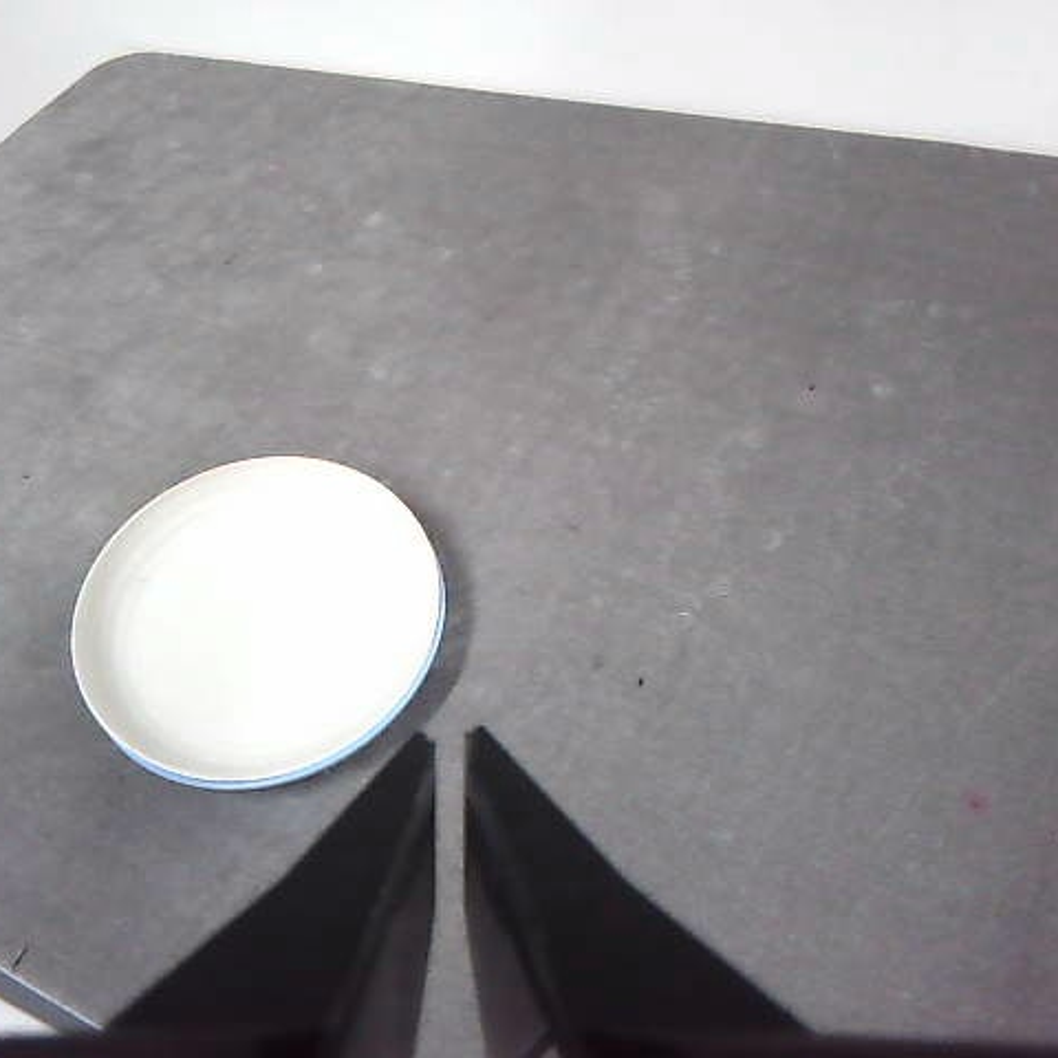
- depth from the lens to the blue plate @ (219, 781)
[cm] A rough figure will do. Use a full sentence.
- Along the camera's viewing axis, the blue plate @ (219, 781) is 49 cm out.
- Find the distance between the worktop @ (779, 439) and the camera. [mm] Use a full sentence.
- From where the picture was taken, the worktop @ (779, 439) is about 597 mm away.
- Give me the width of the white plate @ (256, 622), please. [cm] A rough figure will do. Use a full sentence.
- The physical width of the white plate @ (256, 622) comes out to 20 cm.
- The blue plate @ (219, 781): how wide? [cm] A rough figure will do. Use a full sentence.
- The physical width of the blue plate @ (219, 781) comes out to 20 cm.
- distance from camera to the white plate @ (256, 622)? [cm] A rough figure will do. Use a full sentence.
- Measured from the camera, the white plate @ (256, 622) is 55 cm away.
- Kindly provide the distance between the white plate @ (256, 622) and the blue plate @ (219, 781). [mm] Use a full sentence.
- The actual distance between the white plate @ (256, 622) and the blue plate @ (219, 781) is close to 97 mm.
